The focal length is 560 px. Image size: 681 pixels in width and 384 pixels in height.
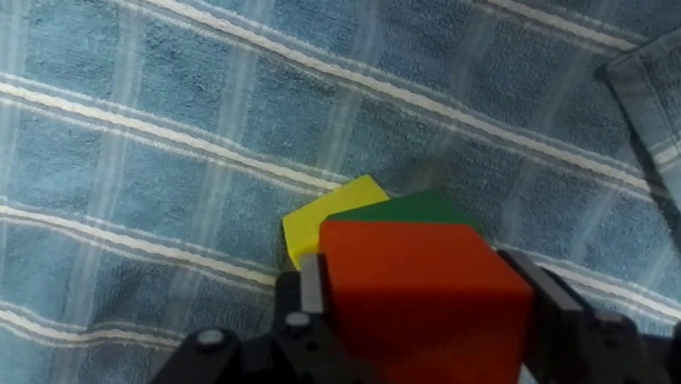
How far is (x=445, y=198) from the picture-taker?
282 millimetres

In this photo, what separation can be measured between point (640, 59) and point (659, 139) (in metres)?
0.04

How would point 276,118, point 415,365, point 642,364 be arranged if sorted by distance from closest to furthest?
point 642,364
point 415,365
point 276,118

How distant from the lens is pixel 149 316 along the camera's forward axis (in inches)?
11.14

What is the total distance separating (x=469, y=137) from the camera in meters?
0.27

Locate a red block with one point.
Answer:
(427, 260)

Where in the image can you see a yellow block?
[323, 210]

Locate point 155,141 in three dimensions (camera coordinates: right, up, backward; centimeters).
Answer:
(-8.7, 2.4, -25.8)

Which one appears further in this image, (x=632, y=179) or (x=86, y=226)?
(x=632, y=179)

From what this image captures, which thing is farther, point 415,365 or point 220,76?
point 220,76

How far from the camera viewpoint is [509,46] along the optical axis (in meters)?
0.27

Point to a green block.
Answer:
(414, 206)

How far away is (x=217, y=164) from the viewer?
10.43 inches

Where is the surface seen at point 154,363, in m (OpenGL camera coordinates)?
(-0.102, -0.094, -0.295)

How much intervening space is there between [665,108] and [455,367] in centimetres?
20.3

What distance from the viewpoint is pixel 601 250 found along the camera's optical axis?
0.31 meters

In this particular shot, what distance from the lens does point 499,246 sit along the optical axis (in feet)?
0.94

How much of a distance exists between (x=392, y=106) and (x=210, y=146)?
0.289ft

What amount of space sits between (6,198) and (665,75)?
1.032ft

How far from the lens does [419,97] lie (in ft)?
0.87
